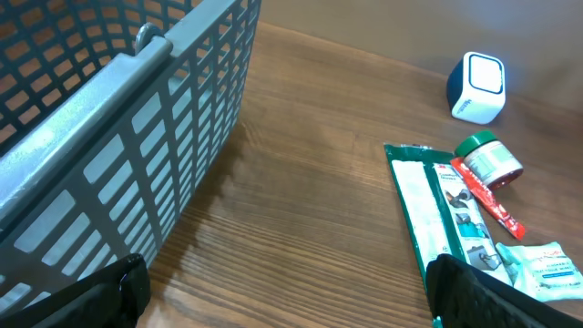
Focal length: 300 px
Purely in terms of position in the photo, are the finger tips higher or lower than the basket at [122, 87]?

The finger tips are lower in the photo.

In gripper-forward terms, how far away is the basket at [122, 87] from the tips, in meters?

Approximately 0.062 meters.

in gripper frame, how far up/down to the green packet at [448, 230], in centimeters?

It's 20.0 centimeters down in the gripper's frame.

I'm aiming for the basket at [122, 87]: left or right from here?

Left, that's it.

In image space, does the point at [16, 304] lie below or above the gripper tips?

In the picture, the point at [16, 304] is below the gripper tips.

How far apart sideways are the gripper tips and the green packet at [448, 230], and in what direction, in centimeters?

Estimate: 22.5 centimeters to the right.

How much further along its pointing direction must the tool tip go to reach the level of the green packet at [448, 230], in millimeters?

I'd say 269 millimeters.

